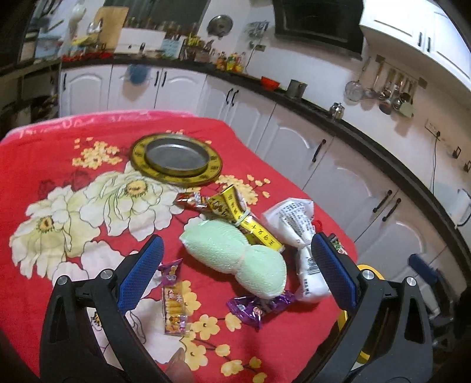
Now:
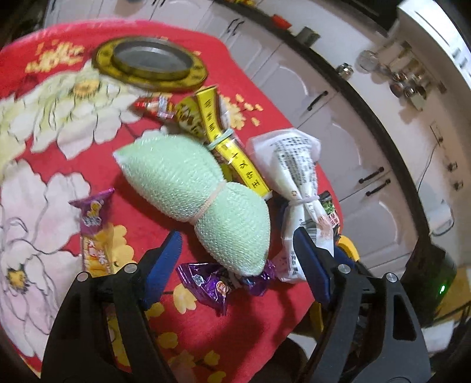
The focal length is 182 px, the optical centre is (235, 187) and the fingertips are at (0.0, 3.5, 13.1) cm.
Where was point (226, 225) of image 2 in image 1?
[254, 270]
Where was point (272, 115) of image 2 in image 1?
[278, 184]
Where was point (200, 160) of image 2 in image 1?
[231, 234]
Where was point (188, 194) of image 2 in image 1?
[229, 256]
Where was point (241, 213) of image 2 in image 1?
[264, 262]
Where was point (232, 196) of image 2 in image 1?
[256, 253]
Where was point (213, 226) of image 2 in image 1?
[246, 272]
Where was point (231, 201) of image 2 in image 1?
[255, 256]
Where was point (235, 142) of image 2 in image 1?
[252, 218]
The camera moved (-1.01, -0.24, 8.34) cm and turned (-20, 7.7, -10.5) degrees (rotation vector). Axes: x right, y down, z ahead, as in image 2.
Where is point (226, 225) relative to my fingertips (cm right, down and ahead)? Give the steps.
Match in image 1: (254, 270)
Lens distortion: too large to triangulate
Estimated depth ≈ 11.2 cm
Right of the camera = (x - centre x) × depth / focal length = (226 - 235) × 11.2 / 182 = -0.6 cm
Down from the camera = (y - centre y) × depth / focal length = (225 - 187) × 11.2 / 182 = 2.3 cm
From the fingertips = (right, down, depth) - fingertips = (-0.6, 2.3, 11.2) - (0.0, 3.5, 13.1) = (-0.6, -1.2, -1.9) cm
Would closing now pinch that exact spot? maybe
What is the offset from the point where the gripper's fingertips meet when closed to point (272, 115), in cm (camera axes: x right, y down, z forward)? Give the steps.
Match in image 1: (278, 184)
Lens distortion: too large to triangulate
Estimated depth ≈ 32.0 cm
Right of the camera ≈ 6.9 cm
Down from the camera ≈ -13.6 cm
From the fingertips = (right, down, depth) - fingertips = (6.9, -13.6, 32.0) - (0.0, 3.5, 13.1) = (6.9, -17.1, 18.9) cm
Would closing now pinch that exact spot? no
